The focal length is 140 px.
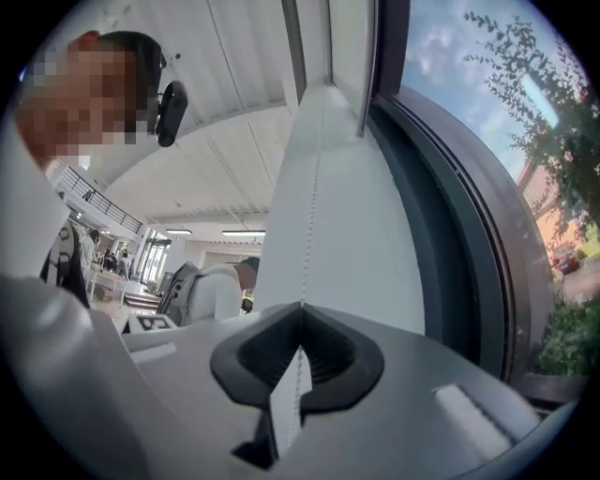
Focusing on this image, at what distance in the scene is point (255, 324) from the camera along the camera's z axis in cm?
6.8

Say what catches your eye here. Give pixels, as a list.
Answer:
- bead chain [311, 216]

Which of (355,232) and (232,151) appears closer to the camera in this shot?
(355,232)

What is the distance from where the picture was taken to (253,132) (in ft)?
4.713

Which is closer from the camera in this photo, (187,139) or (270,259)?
(270,259)

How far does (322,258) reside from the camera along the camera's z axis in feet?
0.551

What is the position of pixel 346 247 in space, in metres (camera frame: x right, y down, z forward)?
(0.056, 0.012, 0.170)

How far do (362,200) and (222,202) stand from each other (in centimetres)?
324.0

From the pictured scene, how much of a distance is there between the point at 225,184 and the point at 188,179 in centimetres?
78.4

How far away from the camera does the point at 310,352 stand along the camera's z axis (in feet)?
0.286

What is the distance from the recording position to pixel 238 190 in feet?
7.976

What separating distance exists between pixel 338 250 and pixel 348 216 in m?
0.052

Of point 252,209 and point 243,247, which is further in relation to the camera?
point 243,247

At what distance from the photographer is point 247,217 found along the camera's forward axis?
3.049m

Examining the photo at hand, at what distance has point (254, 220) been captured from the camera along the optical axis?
3.012 m

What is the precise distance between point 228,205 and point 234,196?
1.449 feet

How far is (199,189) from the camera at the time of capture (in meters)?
2.415

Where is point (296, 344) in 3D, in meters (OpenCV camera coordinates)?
(-0.004, 0.083, 0.094)
